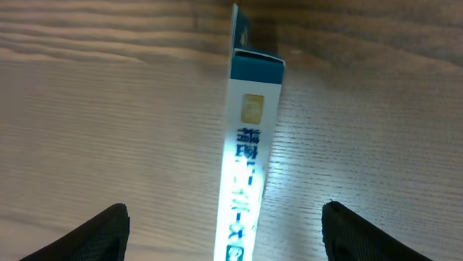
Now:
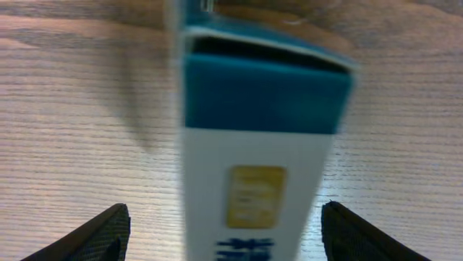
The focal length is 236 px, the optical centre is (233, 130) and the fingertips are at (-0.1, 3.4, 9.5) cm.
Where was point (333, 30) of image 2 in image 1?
[321, 57]
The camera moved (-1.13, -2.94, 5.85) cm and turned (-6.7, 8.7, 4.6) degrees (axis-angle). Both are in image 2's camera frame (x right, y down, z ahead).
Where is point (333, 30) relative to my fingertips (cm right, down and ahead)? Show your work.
Same point in image 1: (321, 57)
Lens distortion: small
Corrected for the turn = (321, 57) rotated by (6.7, -8.7, -4.6) degrees = (278, 24)
Parallax in x = 278 - 333 = -55 px
Pixels from centre = 278 - 233 = 45 px
Depth = (focal length · move right - pixels from centre · move ahead) / parallax = (236 · (-1.13) - 45 · 5.85) / (-55) = (-266.68 - 263.25) / (-55) = -529.93 / (-55) = 9.6 cm
Right of the camera ≈ 4.2 cm
Down from the camera ≈ -4.2 cm
From the fingertips = (right, down, depth) - fingertips = (4.2, -4.2, 9.6) - (-0.1, 3.4, 9.5) = (4.3, -7.6, 0.1) cm
Between the fingers? no
